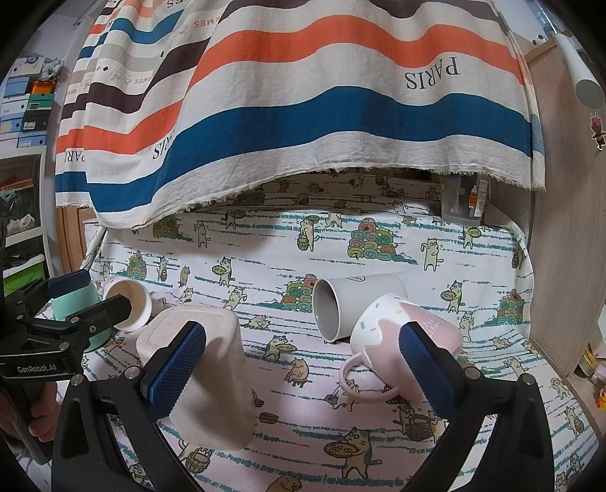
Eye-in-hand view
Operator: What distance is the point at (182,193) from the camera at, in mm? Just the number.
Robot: 281
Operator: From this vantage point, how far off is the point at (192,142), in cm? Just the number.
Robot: 25.5
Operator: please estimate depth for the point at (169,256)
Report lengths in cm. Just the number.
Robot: 42.0
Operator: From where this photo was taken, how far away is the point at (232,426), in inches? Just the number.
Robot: 5.0
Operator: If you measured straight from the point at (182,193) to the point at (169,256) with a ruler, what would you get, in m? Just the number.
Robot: 0.196
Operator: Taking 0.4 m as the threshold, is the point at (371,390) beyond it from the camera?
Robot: no
